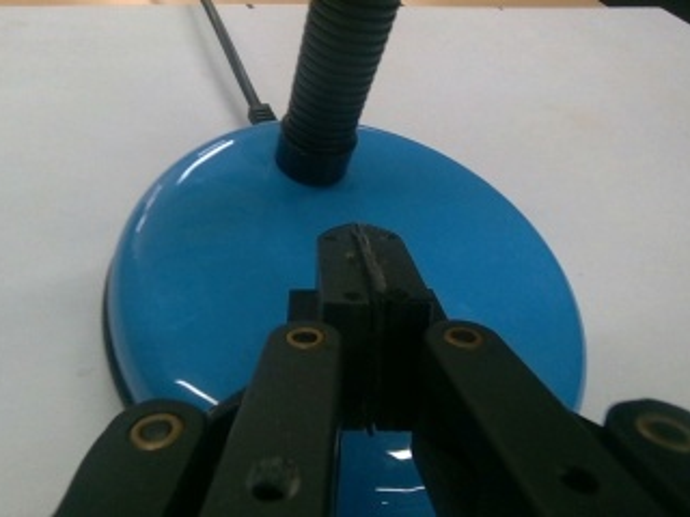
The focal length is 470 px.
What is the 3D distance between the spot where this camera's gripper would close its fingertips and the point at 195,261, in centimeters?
4.0

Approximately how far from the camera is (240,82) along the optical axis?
0.643 ft

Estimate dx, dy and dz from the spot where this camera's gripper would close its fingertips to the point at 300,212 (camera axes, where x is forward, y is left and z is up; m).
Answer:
(0.026, 0.014, 0.016)

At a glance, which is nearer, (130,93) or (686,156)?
(130,93)

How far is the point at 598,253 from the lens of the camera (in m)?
0.20

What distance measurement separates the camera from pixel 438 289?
13.0cm

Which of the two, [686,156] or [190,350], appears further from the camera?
[686,156]

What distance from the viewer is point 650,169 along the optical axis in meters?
0.25

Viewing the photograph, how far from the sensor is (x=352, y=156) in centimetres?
15.9

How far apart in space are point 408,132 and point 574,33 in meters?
0.21

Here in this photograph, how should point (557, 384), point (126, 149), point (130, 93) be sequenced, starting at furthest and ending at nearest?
point (130, 93), point (126, 149), point (557, 384)

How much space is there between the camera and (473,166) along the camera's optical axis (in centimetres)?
21.5

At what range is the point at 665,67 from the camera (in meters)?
0.34

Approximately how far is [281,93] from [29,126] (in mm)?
107

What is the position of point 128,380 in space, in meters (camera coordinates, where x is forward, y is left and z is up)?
(0.107, 0.051, -0.029)

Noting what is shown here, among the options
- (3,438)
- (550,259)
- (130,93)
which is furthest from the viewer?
(130,93)

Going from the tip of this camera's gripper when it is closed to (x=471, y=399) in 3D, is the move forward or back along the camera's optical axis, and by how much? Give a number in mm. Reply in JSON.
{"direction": "back", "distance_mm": 53}

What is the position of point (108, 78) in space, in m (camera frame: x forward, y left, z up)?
(0.198, 0.104, 0.080)

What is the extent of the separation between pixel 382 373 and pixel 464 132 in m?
0.18

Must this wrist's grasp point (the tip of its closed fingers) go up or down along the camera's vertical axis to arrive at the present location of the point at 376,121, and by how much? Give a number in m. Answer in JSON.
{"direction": "up", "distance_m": 0.066}

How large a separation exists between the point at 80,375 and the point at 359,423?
80mm

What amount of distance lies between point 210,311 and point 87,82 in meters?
0.14

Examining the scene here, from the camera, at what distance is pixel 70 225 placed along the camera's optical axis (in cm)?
14.5

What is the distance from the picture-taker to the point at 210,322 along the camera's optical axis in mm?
110

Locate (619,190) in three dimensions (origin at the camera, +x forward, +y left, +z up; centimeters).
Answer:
(23.1, -12.9, 3.2)

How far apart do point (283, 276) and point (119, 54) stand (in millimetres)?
162

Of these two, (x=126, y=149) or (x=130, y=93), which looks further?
(x=130, y=93)
